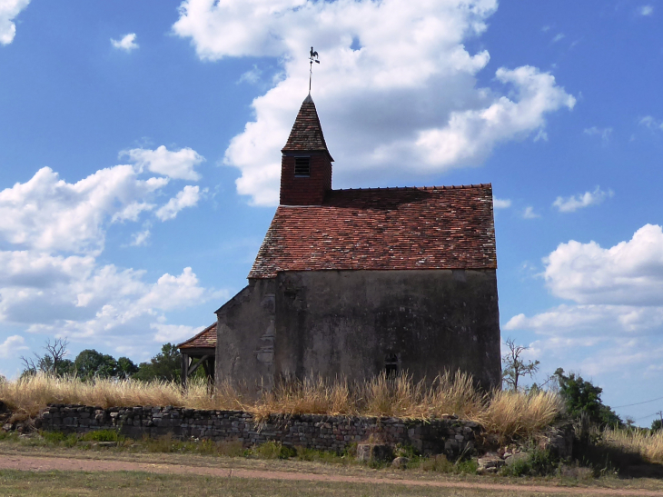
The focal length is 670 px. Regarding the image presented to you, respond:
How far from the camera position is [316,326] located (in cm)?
2072

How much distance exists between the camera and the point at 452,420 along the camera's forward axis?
16.4m

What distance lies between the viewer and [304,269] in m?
21.0

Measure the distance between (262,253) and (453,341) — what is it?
6.82 meters

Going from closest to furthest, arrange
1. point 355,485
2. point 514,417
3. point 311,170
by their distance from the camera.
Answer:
point 355,485
point 514,417
point 311,170

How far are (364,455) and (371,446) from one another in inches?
10.9

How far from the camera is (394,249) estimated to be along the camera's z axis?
21.2 metres

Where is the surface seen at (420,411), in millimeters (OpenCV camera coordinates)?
(2249, 4128, 16953)

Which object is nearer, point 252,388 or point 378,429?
point 378,429

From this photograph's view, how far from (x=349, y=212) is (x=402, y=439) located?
943 cm

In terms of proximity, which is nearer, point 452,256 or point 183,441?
point 183,441

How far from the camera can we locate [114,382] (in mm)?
19906

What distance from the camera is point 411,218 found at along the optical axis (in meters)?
22.7

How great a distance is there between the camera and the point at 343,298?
20.7 meters

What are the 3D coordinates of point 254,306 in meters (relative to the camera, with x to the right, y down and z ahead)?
(-2.43, 1.84, 21.17)

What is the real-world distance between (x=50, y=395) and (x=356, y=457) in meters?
9.09

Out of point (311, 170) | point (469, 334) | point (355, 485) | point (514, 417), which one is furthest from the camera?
point (311, 170)

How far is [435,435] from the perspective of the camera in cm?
1634

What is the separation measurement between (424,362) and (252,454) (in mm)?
6076

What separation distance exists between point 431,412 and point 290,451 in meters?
3.72

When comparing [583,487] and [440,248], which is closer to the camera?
[583,487]

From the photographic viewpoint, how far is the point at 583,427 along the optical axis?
17969 millimetres

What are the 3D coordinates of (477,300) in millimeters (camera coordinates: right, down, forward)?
(4374, 1553, 20031)
